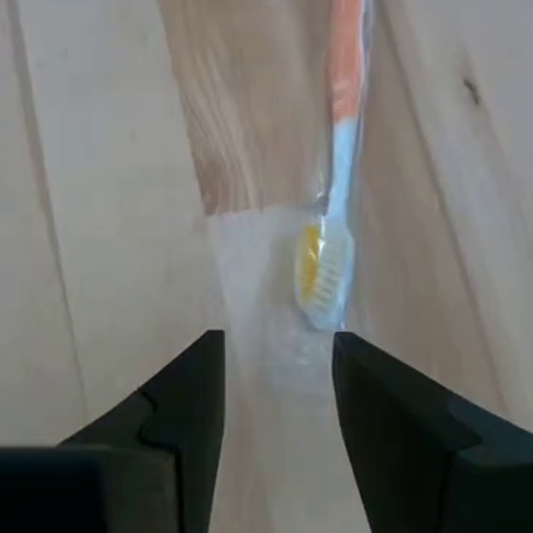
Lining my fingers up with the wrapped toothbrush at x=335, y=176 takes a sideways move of 2 cm to the right.
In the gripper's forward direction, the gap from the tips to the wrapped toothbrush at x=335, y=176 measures 6 cm.
